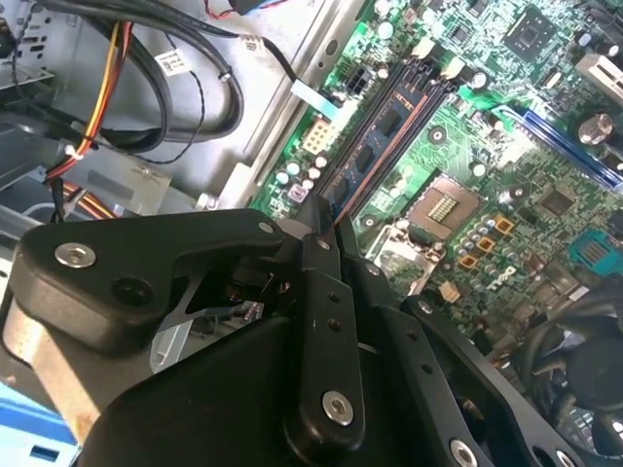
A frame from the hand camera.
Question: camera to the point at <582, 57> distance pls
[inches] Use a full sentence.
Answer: The estimated depth of the point at <582, 57> from the camera is 8.8 inches.

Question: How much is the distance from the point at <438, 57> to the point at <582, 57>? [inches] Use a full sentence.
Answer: The direct distance between the point at <438, 57> and the point at <582, 57> works out to 3.5 inches.

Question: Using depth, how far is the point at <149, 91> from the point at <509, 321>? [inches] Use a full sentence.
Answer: A straight line from the point at <149, 91> to the point at <509, 321> would be 12.8 inches long.

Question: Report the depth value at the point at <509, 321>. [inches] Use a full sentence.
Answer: In this image, the depth of the point at <509, 321> is roughly 12.7 inches.

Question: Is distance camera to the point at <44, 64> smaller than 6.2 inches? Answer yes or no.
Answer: no

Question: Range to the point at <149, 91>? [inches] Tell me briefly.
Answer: The depth at the point at <149, 91> is 9.6 inches.

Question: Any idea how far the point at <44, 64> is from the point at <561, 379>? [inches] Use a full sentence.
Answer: Taking depth into account, the point at <44, 64> and the point at <561, 379> are 14.9 inches apart.

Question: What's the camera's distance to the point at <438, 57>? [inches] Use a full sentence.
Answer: Measured from the camera, the point at <438, 57> is 8.3 inches away.

